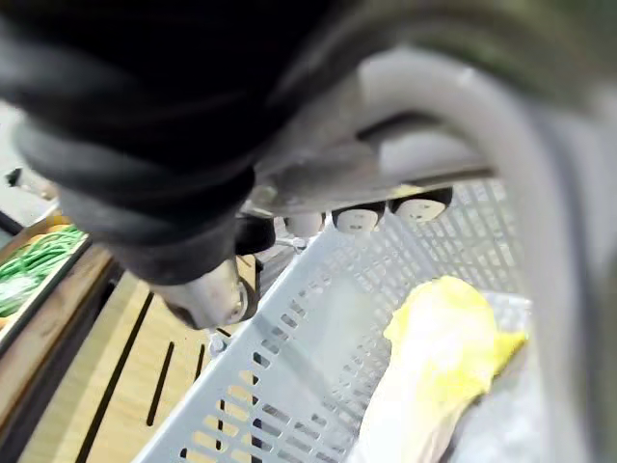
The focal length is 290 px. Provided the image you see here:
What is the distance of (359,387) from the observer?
26.8 cm

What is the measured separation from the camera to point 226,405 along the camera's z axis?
0.660 feet

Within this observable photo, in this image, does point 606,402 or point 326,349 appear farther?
point 326,349

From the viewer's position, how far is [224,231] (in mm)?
67

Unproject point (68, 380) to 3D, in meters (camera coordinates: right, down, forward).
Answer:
(-0.295, 0.175, 0.369)

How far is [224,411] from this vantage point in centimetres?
19.9

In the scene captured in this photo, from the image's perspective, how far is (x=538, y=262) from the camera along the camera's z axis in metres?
0.05

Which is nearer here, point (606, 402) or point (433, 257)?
point (606, 402)

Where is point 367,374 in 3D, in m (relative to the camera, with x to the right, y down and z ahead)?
(0.063, 0.123, 0.274)

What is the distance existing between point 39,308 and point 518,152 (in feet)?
1.77

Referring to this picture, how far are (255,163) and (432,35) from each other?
1.60 inches

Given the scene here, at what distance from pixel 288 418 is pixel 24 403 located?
29.5cm

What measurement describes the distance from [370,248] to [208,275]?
206 mm

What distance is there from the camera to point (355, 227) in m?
0.12

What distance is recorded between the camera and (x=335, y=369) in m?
0.26

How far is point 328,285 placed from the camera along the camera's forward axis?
25.7 centimetres

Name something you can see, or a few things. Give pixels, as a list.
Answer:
- yellow vegetable [446,339]

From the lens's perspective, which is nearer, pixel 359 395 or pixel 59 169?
pixel 59 169
